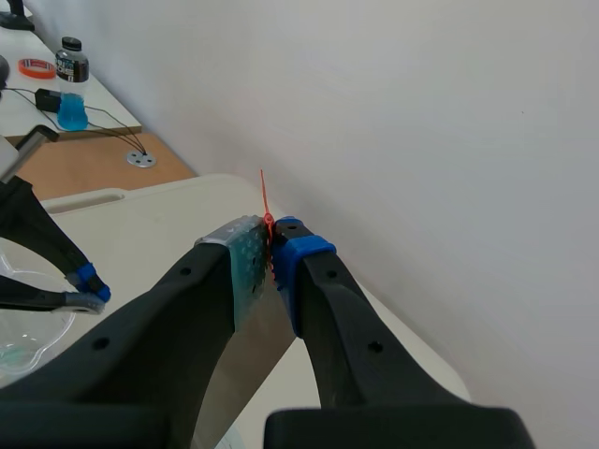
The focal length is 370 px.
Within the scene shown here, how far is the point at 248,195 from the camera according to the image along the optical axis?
0.65 metres

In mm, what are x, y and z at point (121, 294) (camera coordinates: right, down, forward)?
(-216, 84, 427)

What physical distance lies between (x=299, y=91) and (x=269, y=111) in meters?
0.09

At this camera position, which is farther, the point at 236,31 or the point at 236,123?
the point at 236,123

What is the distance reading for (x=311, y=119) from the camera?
0.72m

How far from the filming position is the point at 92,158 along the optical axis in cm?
90.9

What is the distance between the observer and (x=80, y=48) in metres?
0.85

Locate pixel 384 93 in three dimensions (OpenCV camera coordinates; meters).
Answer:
(0.131, -0.215, 0.608)

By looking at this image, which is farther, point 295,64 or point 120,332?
point 295,64

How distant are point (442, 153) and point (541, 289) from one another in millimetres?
255

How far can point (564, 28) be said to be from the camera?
1.450 feet

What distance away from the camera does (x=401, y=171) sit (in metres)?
0.63

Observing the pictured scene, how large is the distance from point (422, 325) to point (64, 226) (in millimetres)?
613

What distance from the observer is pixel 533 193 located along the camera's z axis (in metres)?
0.52

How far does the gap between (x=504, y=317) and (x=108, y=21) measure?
4.112 ft

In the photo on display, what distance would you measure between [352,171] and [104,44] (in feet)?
3.04

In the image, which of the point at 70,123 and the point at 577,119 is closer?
the point at 577,119

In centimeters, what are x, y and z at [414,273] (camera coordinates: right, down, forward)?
(20.1, 9.5, 67.7)

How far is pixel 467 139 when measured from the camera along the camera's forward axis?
0.55 metres

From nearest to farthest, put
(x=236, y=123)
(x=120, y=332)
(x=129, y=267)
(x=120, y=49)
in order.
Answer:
(x=120, y=332), (x=129, y=267), (x=236, y=123), (x=120, y=49)

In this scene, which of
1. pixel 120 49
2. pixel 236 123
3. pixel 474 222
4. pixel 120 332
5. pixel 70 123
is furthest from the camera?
pixel 120 49

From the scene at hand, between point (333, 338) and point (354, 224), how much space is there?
66.2 cm

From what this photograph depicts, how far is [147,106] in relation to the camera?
1.06 meters
